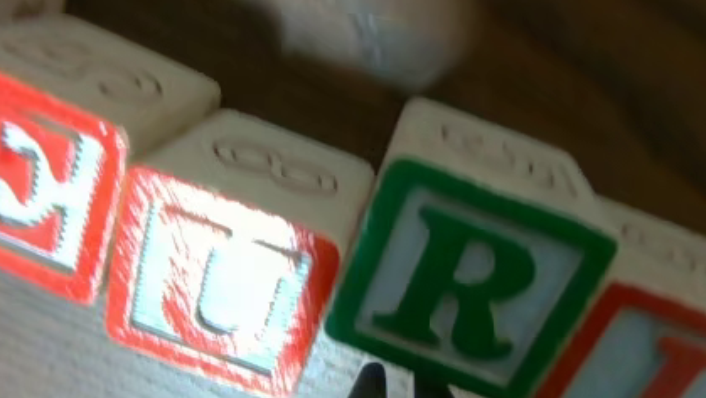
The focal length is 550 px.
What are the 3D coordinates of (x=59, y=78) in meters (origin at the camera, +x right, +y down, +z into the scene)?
(-0.038, -0.016, 0.073)

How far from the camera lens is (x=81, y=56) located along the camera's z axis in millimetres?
83

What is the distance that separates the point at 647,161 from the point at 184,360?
79 mm

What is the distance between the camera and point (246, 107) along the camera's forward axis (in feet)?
0.317

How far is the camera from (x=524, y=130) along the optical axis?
0.090 metres

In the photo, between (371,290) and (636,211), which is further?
(636,211)

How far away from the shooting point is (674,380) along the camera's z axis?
0.228ft

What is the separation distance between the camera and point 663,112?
85 millimetres

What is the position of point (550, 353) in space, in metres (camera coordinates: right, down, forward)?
(0.026, 0.020, 0.070)

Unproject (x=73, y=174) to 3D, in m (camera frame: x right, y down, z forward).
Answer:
(-0.036, -0.003, 0.072)

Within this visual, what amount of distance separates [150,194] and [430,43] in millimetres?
48

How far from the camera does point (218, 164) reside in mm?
76

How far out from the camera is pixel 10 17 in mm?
85

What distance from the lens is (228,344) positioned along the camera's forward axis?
78 millimetres

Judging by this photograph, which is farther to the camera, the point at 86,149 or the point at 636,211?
the point at 636,211

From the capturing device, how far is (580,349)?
70mm

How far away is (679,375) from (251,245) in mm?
59

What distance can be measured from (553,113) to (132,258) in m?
0.067

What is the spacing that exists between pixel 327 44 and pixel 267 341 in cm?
4.8

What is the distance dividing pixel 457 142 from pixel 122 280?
50 millimetres
